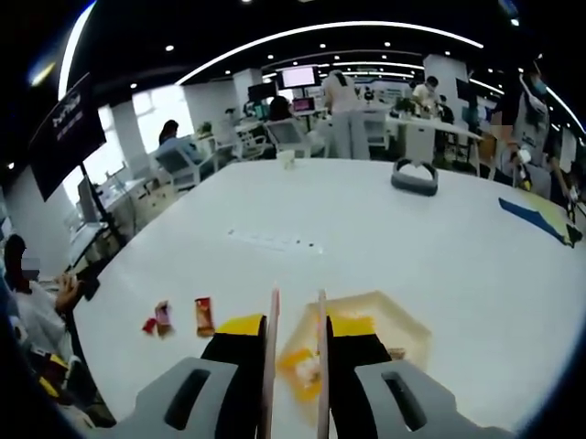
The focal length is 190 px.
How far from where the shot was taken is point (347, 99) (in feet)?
5.213

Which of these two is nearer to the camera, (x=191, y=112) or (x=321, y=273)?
(x=321, y=273)

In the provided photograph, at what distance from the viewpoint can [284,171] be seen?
2.750 feet

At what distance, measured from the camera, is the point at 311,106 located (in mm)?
2404

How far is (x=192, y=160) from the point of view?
1.678 m

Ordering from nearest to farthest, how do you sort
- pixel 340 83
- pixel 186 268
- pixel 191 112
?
pixel 186 268 < pixel 340 83 < pixel 191 112

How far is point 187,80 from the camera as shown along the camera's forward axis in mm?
3681

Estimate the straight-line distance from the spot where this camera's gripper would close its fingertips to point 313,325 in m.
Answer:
0.166

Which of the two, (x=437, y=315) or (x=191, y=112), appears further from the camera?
(x=191, y=112)

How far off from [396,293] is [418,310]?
0.054m

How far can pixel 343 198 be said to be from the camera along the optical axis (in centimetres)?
57.6

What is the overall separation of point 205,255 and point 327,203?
0.368 metres

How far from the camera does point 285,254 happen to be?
1.386 feet

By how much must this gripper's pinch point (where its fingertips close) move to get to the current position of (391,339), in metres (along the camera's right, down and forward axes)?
(0.132, 0.112, 0.101)

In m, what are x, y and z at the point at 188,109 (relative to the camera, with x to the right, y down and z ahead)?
(-2.917, -3.227, 4.020)

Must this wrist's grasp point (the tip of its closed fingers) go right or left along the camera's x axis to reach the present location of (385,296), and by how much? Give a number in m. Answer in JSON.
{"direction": "right", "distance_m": 0.128}

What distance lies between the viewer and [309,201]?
588 mm

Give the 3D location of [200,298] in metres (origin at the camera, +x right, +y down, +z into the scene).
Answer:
(-0.184, 0.140, 0.333)

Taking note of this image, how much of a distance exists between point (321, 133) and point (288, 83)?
93.0 cm

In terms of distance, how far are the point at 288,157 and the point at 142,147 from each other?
14.898ft

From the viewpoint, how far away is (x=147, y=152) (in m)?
3.379

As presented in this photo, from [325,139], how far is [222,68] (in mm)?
4549

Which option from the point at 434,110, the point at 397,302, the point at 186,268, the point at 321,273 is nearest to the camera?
the point at 397,302

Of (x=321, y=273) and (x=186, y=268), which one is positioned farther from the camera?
(x=186, y=268)

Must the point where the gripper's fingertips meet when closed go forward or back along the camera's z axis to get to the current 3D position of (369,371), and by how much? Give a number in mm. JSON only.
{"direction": "back", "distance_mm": 76}

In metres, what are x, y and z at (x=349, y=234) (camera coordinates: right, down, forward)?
(0.126, 0.017, 0.442)

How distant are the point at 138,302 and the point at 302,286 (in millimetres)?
414
